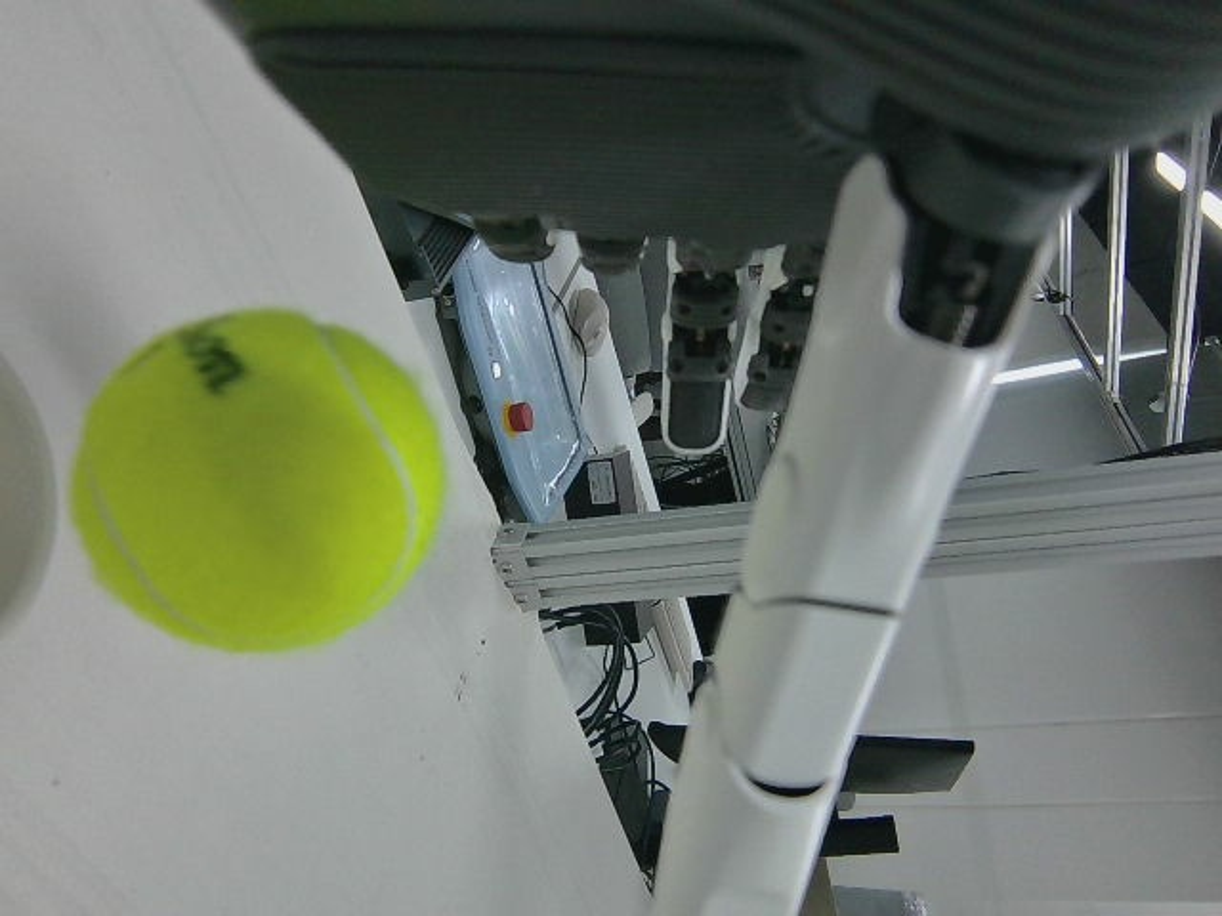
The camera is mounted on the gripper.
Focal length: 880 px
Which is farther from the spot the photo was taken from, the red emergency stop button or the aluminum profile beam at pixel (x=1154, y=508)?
The red emergency stop button.

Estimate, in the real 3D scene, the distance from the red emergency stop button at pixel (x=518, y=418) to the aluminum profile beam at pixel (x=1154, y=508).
0.517 metres.

